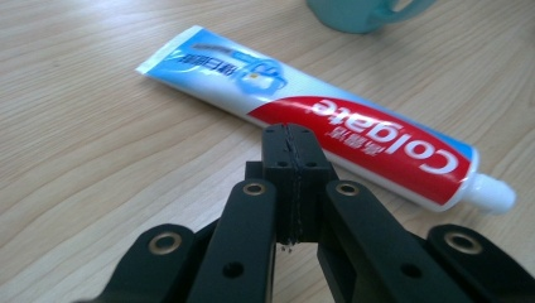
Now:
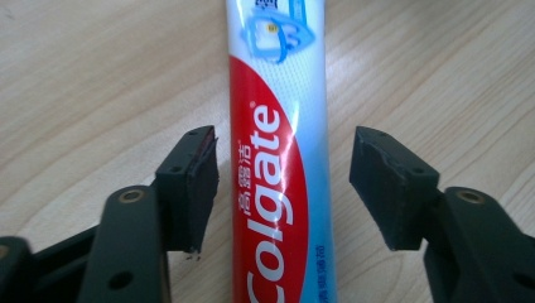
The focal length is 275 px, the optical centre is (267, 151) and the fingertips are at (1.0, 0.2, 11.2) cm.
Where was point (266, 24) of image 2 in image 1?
[249, 76]
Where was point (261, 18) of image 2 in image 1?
[241, 77]
